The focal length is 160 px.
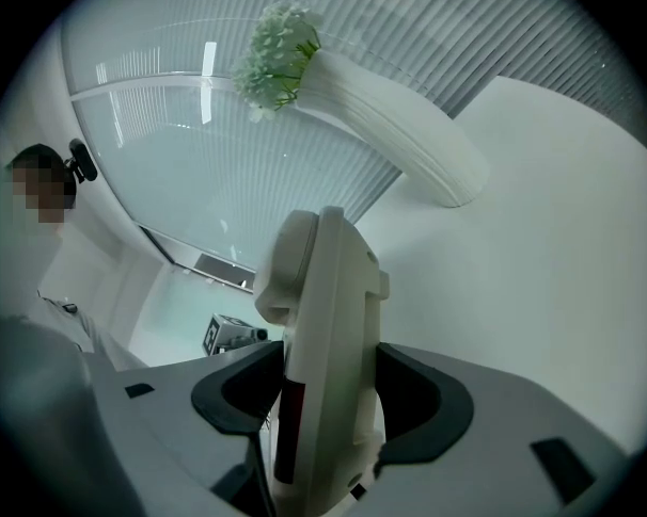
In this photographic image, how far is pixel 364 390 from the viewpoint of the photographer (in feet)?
0.260

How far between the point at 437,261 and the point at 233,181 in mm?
650

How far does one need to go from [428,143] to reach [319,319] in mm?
186

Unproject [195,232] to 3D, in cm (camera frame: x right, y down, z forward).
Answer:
(-79.3, -16.1, 85.4)

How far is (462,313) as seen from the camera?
12.2 cm

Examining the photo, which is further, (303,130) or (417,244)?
(303,130)

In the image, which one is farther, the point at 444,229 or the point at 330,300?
the point at 444,229

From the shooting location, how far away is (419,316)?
17.5cm

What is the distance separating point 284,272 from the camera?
0.081m

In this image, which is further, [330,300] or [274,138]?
[274,138]

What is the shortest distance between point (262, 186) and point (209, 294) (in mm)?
1839

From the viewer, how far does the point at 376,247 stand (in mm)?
337

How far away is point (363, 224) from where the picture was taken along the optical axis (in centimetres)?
44.4

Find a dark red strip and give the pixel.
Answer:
(288, 426)

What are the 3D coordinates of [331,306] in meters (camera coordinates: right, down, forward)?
(0.004, 0.023, 0.075)

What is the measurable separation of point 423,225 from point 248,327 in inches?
12.47

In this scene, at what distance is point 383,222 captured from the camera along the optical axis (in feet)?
1.116

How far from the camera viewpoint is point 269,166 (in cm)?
45.4
